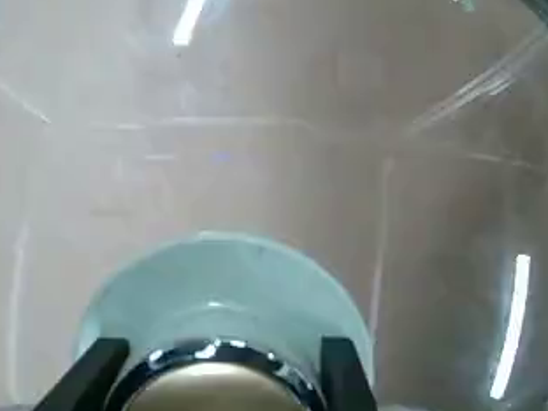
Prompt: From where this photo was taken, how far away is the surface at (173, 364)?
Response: 130 mm

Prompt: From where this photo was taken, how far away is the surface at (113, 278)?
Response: 156 mm

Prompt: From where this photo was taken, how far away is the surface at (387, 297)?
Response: 419 mm

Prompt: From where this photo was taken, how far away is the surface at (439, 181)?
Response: 375 mm

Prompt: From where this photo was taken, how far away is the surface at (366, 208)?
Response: 401 mm

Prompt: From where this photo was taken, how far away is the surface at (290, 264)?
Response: 160 mm

